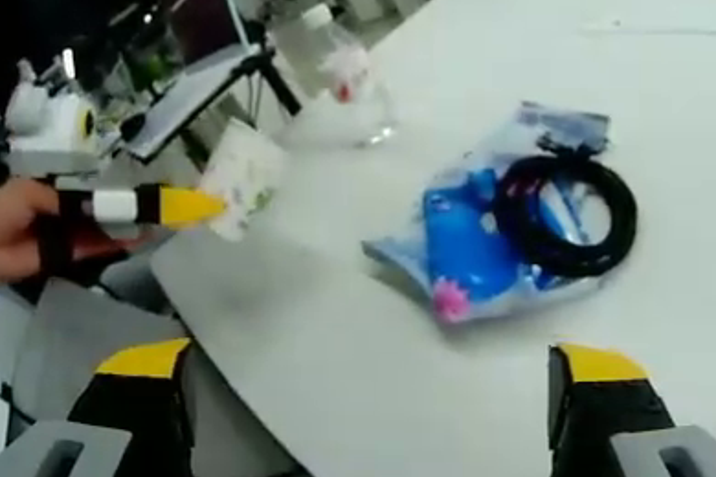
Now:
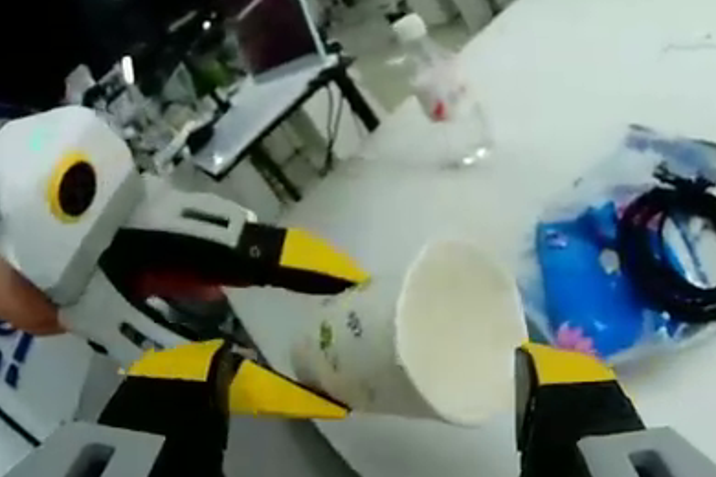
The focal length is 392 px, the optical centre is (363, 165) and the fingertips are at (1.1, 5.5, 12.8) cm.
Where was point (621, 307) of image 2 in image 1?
[497, 263]
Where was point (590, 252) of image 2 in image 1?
[471, 214]
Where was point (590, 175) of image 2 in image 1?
[479, 147]
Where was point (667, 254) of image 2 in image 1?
[544, 215]
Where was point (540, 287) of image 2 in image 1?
[424, 247]
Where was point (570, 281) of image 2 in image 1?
[451, 241]
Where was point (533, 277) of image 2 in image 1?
[419, 239]
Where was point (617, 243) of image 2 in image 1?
[494, 205]
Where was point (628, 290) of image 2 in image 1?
[506, 248]
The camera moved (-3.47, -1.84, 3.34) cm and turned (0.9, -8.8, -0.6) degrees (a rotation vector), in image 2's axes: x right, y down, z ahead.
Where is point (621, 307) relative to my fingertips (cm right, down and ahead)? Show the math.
Match in image 1: (497, 263)
Lens distortion: too large to triangulate
Estimated depth ~ 18.8 cm
Right of the camera ~ 15.6 cm
Down from the camera ~ 8.6 cm
From the fingertips = (right, down, depth) - fingertips = (15.6, 8.6, 18.8) - (1.1, 5.5, 12.8) = (14.5, 3.1, 6.0) cm
Would closing now pinch that exact spot? no
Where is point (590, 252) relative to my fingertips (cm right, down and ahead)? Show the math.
Match in image 1: (471, 214)
Lens distortion: too large to triangulate
Estimated depth ~ 23.7 cm
Right of the camera ~ 15.9 cm
Down from the camera ~ 6.1 cm
From the fingertips = (right, down, depth) - fingertips = (15.9, 6.1, 23.7) - (1.1, 5.5, 12.8) = (14.8, 0.6, 10.9) cm
Would closing now pinch that exact spot? no
